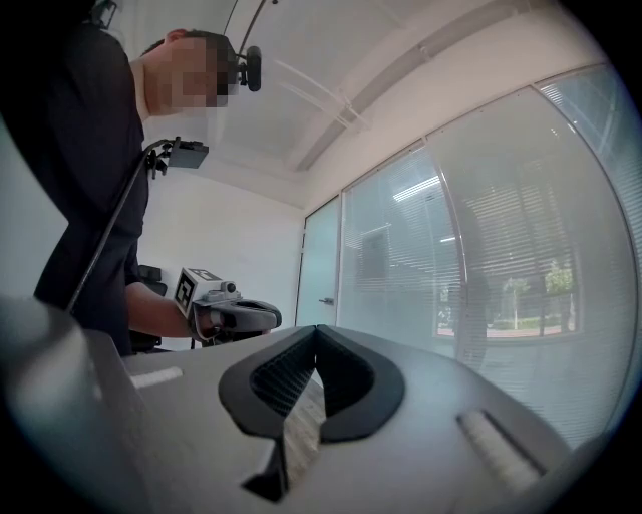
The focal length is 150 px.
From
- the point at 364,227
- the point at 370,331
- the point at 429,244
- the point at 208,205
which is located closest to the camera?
the point at 429,244

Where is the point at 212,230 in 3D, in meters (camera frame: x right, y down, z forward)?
(-1.362, -0.287, 1.718)

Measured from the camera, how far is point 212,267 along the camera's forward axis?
5.432ft

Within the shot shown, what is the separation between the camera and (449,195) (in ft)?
2.403

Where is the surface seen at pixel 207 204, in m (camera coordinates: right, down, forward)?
(-1.485, -0.648, 1.724)

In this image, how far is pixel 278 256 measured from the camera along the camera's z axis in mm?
2093

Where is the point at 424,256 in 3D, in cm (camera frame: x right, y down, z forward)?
(67.1, 2.4, 84.4)

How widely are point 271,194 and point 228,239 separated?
3.116ft

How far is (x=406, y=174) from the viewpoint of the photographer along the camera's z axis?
1.026 meters

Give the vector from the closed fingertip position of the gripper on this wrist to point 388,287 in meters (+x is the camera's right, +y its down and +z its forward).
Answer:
(0.512, 0.197, 0.912)

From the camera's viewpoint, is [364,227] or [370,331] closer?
[370,331]

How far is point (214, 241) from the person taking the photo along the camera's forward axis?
171.2cm

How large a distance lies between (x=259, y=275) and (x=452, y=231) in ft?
6.631

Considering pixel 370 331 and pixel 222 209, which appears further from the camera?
pixel 222 209

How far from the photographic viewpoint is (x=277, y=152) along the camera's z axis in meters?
2.255

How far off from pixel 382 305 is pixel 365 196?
39.17 inches

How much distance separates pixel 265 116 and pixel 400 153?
187.1 centimetres

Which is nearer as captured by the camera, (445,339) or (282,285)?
(445,339)

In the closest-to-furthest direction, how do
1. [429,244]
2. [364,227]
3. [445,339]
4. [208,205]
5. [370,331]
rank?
[445,339] → [429,244] → [370,331] → [364,227] → [208,205]

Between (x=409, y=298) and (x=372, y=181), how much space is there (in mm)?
1085

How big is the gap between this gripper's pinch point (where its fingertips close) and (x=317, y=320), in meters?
1.649

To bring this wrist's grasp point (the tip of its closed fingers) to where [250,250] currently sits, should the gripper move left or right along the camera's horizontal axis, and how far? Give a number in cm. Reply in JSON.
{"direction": "left", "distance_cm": 89.3}

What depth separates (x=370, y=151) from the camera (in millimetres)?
1381

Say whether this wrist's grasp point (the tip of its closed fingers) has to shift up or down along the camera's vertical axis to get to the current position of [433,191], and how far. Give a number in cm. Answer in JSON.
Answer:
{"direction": "up", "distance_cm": 46.2}

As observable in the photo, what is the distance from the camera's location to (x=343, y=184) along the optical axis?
1.676 m

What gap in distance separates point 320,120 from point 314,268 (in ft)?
6.517

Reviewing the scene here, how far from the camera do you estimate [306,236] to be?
7.375ft
